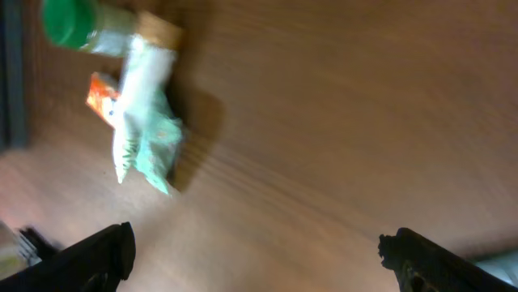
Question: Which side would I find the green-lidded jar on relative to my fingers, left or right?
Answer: Should be left.

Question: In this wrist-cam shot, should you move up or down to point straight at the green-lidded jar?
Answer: That's a move up.

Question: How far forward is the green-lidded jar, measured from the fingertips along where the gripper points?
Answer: About 25.7 cm along the axis.

